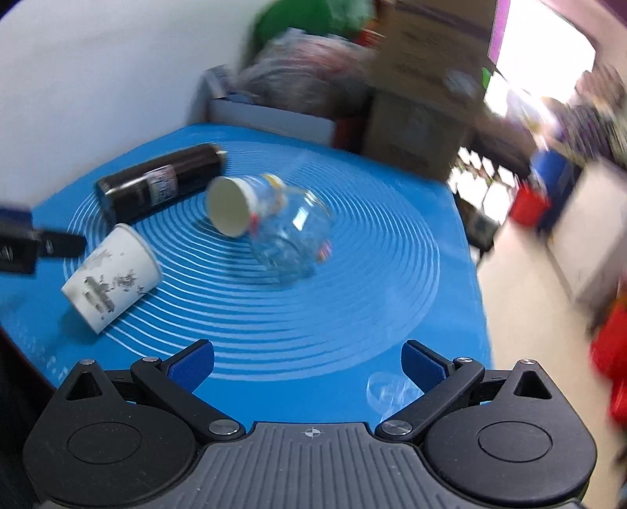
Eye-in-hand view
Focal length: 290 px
The white cup @ (x=112, y=276) is at a depth of 19.3 cm.
The depth of the spot at (x=74, y=162) is 38.0 cm.
The segment joining the white cup @ (x=112, y=276) and the spot at (x=540, y=177) has a length of 269.9 cm.
A string stretched from the spot at (x=482, y=212) to the spot at (x=254, y=291) would measure 71.0 cm.
The spot at (x=254, y=291) appears at a camera distance of 27.5 cm.
Of the spot at (x=197, y=136) and the spot at (x=540, y=177), the one sitting further away is the spot at (x=540, y=177).
